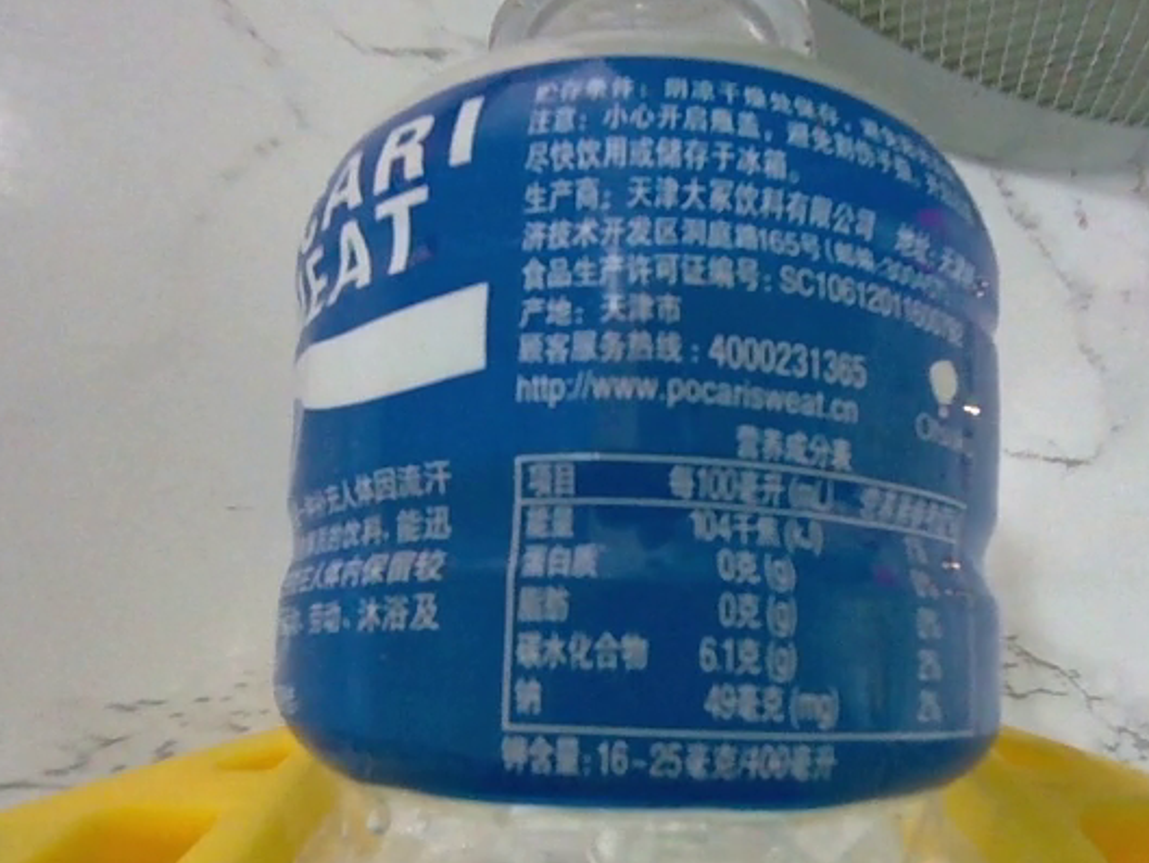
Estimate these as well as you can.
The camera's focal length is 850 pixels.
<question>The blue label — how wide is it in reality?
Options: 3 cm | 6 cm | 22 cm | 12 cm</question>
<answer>6 cm</answer>
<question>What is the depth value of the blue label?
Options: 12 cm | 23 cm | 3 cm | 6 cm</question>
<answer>6 cm</answer>
